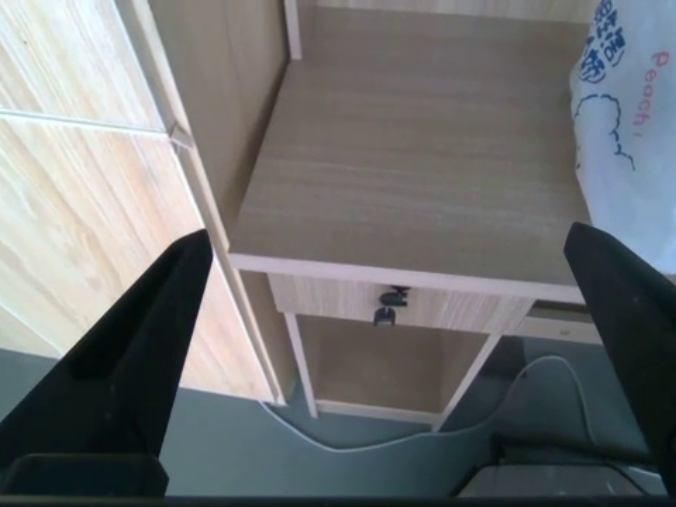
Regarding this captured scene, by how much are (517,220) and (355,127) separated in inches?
8.26

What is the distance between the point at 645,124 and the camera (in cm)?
39.6

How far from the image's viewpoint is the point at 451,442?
993mm

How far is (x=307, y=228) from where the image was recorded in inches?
18.08

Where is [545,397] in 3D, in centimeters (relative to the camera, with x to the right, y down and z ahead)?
(46.3, 32.5, 104.5)

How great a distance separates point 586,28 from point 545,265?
446 millimetres

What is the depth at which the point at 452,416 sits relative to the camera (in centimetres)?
102.7

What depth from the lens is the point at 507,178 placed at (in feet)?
1.64

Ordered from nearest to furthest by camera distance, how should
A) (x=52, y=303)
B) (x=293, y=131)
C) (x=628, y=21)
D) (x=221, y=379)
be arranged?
(x=628, y=21) → (x=293, y=131) → (x=52, y=303) → (x=221, y=379)

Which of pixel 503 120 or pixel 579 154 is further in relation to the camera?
pixel 503 120

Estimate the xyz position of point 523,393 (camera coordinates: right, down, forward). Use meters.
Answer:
(0.415, 0.318, 1.052)

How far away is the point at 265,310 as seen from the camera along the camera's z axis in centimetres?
69.8

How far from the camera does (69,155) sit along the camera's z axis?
424 millimetres

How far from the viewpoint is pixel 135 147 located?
1.309 feet

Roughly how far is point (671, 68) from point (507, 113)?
0.20m

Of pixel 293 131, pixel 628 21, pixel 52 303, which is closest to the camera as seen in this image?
pixel 628 21

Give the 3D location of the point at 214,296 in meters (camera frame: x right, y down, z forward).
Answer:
(-0.161, 0.056, 0.603)

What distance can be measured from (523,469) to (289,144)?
2.753 feet

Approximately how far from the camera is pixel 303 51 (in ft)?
2.04

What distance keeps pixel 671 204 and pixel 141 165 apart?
0.44 metres

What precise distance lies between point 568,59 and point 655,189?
1.072 feet

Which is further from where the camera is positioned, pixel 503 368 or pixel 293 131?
pixel 503 368

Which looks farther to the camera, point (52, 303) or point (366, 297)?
point (52, 303)
